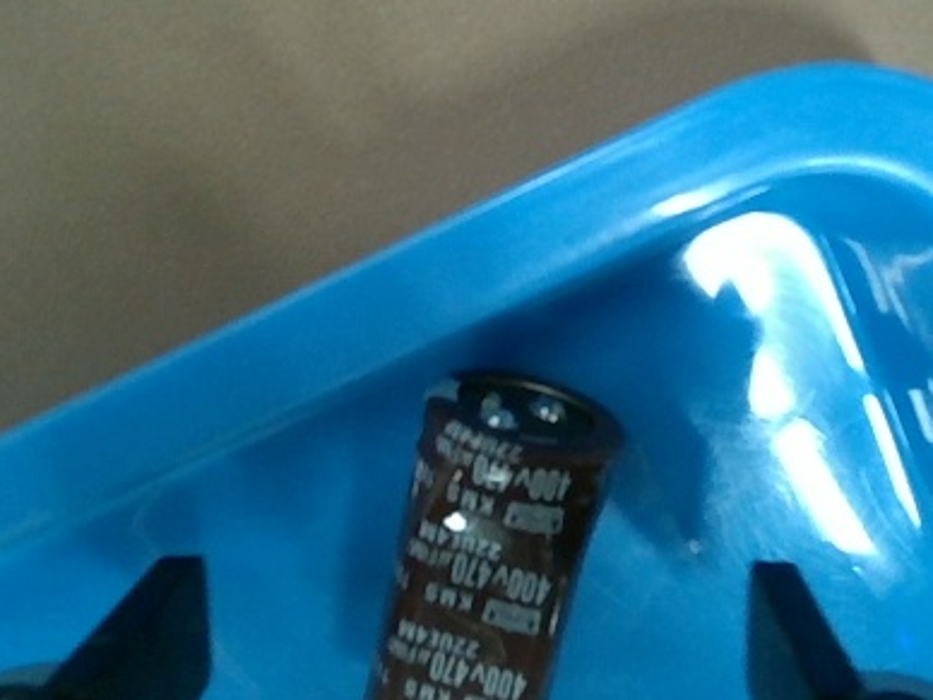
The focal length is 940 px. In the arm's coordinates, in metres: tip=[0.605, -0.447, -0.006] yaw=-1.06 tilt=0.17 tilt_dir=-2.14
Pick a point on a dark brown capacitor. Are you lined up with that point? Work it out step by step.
Dark brown capacitor: at (479, 597)
Spot straight below the gripper: (478, 612)
Gap right in the image ≈ 0.001 m
Gap up in the image ≈ 0.022 m
Image right, in the arm's axes = (cos(yaw), sin(yaw)) = (cos(-1.06), sin(-1.06)) = (0.489, -0.872)
Image up, in the arm's axes = (-sin(yaw), cos(yaw)) = (0.872, 0.489)
Move = gap right × image right + gap up × image up = 0.001 × (0.489, -0.872) + 0.022 × (0.872, 0.489) = (0.020, 0.010) m
New position = tip + move = (0.605, -0.447) + (0.020, 0.010) = (0.625, -0.437) m
Distance to move = √(0.020² + 0.010²) = 0.022 m
Lined up (within 0.02 m)? 0.022 ≥ 0.02, so no
